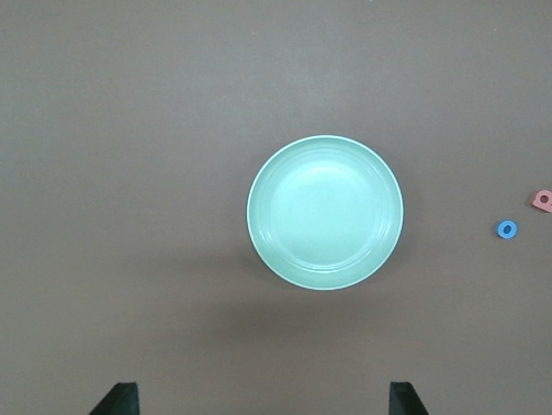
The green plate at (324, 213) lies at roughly 557 mm from the camera.
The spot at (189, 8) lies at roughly 535 mm from the camera.
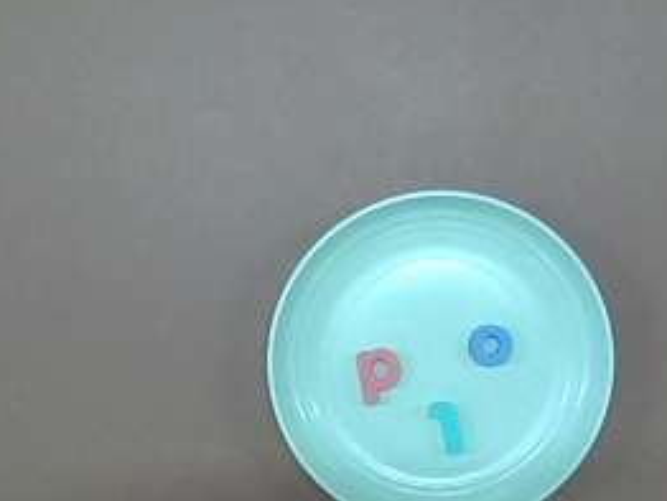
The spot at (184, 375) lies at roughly 588 mm from the camera.
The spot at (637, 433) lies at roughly 580 mm from the camera.
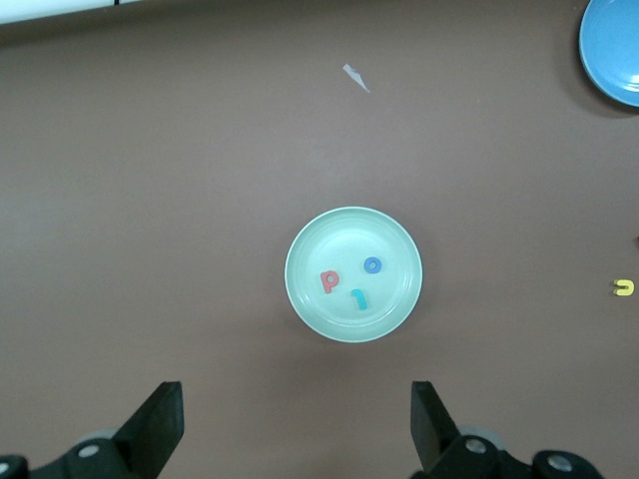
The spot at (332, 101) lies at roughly 569 mm from the camera.
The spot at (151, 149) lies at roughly 582 mm from the camera.
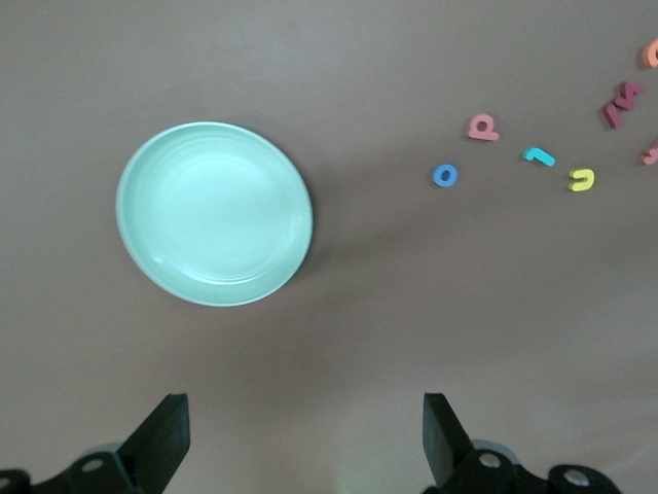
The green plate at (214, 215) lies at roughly 433 mm from the camera.
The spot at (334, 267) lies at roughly 464 mm from the camera.
